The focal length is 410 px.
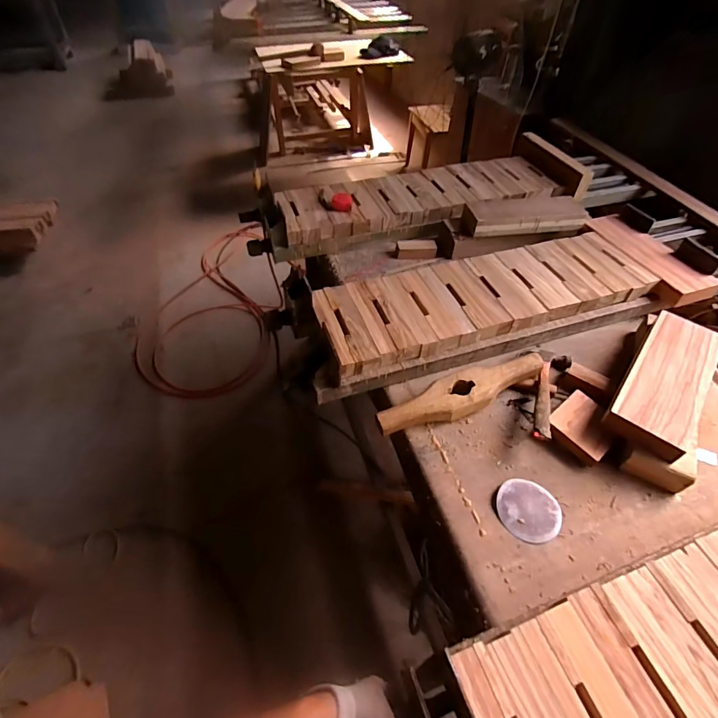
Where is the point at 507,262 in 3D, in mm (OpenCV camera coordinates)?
(394, -258, 1086)

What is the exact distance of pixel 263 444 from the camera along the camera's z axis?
157.3cm

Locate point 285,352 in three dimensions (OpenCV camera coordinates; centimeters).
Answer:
(-34.4, -2.9, 191.1)

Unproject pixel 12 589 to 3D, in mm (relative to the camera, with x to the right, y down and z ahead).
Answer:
(-1078, 717, 1269)

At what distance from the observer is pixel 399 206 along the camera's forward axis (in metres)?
1.252

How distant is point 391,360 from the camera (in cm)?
89.9

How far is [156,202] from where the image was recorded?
2.379 meters

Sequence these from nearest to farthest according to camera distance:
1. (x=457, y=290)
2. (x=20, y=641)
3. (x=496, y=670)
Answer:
(x=496, y=670) → (x=457, y=290) → (x=20, y=641)

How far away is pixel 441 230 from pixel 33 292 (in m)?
1.993

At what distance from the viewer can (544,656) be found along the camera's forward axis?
54.8cm

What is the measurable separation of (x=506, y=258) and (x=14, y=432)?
6.244ft

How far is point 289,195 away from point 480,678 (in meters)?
1.232

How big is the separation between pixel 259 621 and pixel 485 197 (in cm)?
151.2

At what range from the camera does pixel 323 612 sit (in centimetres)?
130.8

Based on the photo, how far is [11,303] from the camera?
6.391 feet

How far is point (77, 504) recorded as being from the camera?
1452 millimetres

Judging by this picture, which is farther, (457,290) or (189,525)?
(189,525)

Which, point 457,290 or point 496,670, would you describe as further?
point 457,290

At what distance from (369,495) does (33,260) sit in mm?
2072

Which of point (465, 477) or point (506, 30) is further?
point (506, 30)

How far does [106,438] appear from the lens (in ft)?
5.360

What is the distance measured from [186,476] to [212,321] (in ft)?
2.555

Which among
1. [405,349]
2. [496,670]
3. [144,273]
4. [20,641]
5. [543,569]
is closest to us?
[496,670]
